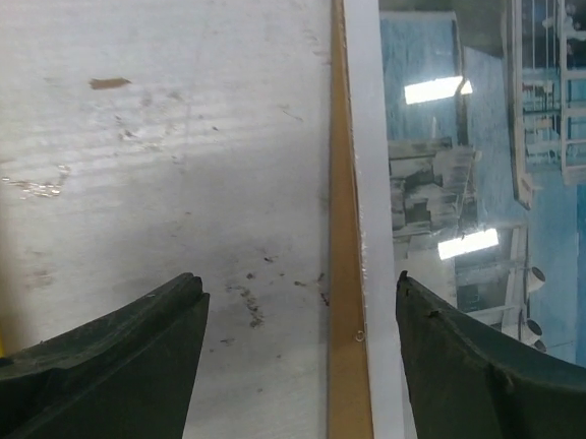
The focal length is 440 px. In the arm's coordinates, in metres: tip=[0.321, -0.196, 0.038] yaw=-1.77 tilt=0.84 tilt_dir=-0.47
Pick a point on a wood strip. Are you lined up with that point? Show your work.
Wood strip: pixel (349, 409)
Where the gripper would land if it went straight down: (283, 272)
Gap right in the image: about 0.029 m
Gap up in the image: about -0.061 m
Image right, in the arm's axes = (cos(yaw), sin(yaw)) = (cos(-1.77), sin(-1.77)) = (-0.198, -0.980)
Image up, in the arm's axes = (-sin(yaw), cos(yaw)) = (0.980, -0.198)
Move = gap right * image right + gap up * image up = 0.029 * (-0.198, -0.980) + (-0.061) * (0.980, -0.198) = (-0.066, -0.016) m
New position = tip + move = (0.321, -0.196) + (-0.066, -0.016) = (0.255, -0.212) m
Length of the move = sqrt((-0.066)^2 + (-0.016)^2) = 0.068 m
Lined up (within 0.02 m)? 0.068 >= 0.02, so no
